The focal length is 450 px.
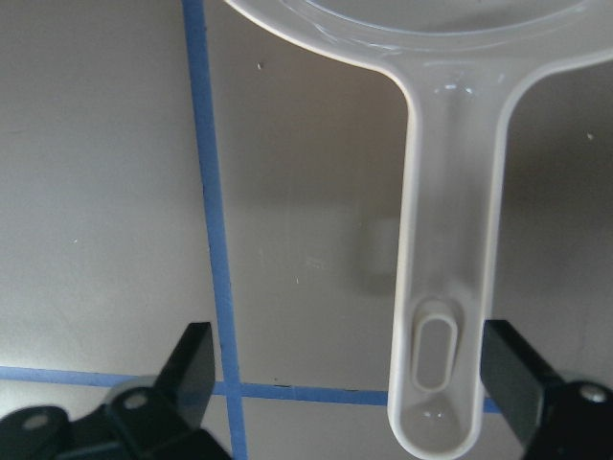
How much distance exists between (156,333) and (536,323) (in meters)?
0.207

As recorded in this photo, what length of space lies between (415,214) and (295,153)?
0.210ft

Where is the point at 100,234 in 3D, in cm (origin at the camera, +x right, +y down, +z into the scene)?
(-11.7, 0.3, 24.4)

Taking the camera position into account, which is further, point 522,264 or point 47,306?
point 47,306

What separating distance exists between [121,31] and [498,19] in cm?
16.8

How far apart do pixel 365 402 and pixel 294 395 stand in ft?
0.134

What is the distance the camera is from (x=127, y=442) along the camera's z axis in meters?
0.086

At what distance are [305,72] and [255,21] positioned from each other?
3.1 cm

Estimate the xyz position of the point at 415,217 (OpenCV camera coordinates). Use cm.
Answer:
(4.8, -0.5, 21.3)

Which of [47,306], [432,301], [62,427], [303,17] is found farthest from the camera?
[47,306]

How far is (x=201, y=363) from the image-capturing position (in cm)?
12.8

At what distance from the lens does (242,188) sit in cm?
22.5

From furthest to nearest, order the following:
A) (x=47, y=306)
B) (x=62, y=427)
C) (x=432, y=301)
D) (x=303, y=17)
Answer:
(x=47, y=306) > (x=432, y=301) > (x=303, y=17) > (x=62, y=427)

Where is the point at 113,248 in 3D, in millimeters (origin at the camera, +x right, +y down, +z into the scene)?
(-110, 11, 245)

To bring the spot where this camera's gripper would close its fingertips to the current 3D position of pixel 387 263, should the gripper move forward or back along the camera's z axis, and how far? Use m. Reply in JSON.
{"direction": "forward", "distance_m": 0.069}

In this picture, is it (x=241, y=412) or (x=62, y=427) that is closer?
(x=62, y=427)

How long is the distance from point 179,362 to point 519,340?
0.093 meters

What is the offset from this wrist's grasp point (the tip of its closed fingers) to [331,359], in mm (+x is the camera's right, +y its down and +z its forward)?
(-2, 35, 91)

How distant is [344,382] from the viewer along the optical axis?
0.254 metres

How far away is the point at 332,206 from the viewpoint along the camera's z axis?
0.222 m

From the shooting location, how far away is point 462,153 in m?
0.203

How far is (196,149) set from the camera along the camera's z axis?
22.2 centimetres

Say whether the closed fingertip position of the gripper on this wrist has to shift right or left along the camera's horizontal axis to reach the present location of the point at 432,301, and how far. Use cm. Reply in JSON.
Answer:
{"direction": "right", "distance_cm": 4.6}

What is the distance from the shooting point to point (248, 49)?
20.4cm

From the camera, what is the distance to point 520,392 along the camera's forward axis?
117 millimetres

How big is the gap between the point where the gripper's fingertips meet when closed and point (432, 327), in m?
0.074

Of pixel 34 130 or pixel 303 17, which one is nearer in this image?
pixel 303 17
